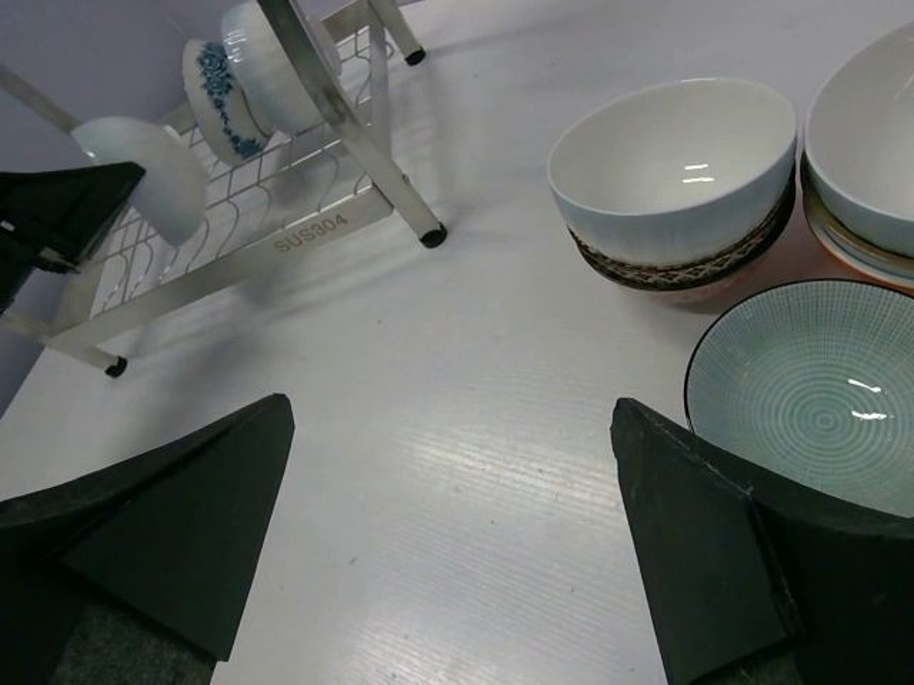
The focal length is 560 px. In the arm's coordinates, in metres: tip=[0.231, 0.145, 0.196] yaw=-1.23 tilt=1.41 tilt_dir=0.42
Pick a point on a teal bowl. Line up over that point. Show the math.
Teal bowl: at (801, 377)
Spot straight below the gripper: (623, 533)
Offset right in the picture ≈ 0.100 m
Offset up in the picture ≈ 0.058 m
Picture right, in the arm's axes = (cos(yaw), sin(yaw)) = (cos(-1.23), sin(-1.23)) = (0.334, -0.942)
Picture up, in the arm's axes = (-sin(yaw), cos(yaw)) = (0.942, 0.334)
Move = offset right * picture right + offset up * picture up = 0.100 * (0.334, -0.942) + 0.058 * (0.942, 0.334) = (0.088, -0.075) m
Target = tip + move = (0.231, 0.145) + (0.088, -0.075) = (0.319, 0.070) m
Distance to move = sqrt(0.088^2 + (-0.075)^2) = 0.116 m
Lined up before the move (within 0.02 m)? 0.116 >= 0.02, so no
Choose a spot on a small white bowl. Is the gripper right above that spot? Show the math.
Small white bowl: at (169, 196)
Spot straight below the gripper: (623, 533)
Offset right in the picture ≈ -0.305 m
Offset up in the picture ≈ 0.266 m
Picture right, in the arm's axes = (cos(yaw), sin(yaw)) = (cos(-1.23), sin(-1.23)) = (0.334, -0.942)
Picture up, in the arm's axes = (-sin(yaw), cos(yaw)) = (0.942, 0.334)
Move = offset right * picture right + offset up * picture up = -0.305 * (0.334, -0.942) + 0.266 * (0.942, 0.334) = (0.149, 0.376) m
Target = tip + move = (0.231, 0.145) + (0.149, 0.376) = (0.380, 0.521) m
Distance to move = sqrt(0.149^2 + 0.376^2) = 0.404 m
Lined up (within 0.02 m)? 0.404 >= 0.02, so no
